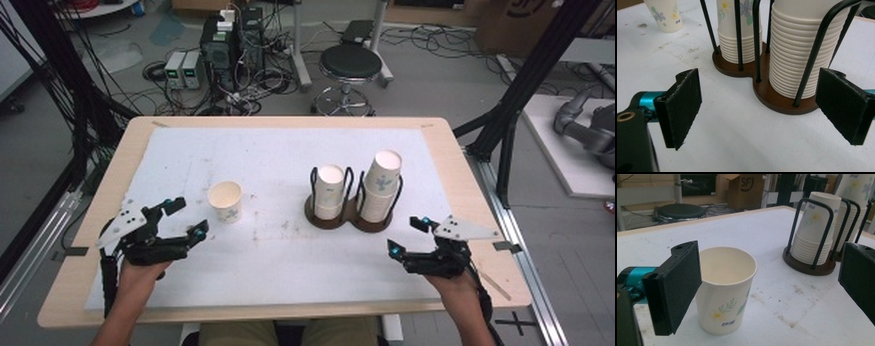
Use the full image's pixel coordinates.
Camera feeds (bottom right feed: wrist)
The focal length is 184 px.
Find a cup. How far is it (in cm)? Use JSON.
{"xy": [727, 288], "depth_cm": 16.9}
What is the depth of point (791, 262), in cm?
35.2
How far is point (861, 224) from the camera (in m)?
0.41
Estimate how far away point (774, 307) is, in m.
0.26
